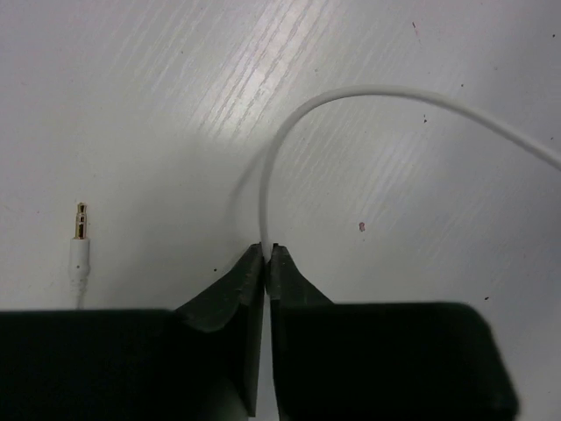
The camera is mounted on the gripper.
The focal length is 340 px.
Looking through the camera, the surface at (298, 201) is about 15cm away.
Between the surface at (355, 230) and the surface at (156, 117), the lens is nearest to the surface at (156, 117).
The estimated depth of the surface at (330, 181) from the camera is 16cm.
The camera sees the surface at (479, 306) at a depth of 18cm.
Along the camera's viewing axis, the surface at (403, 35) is 15cm out.
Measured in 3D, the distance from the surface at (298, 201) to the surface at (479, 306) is 11cm.
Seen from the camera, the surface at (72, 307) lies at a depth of 14cm.
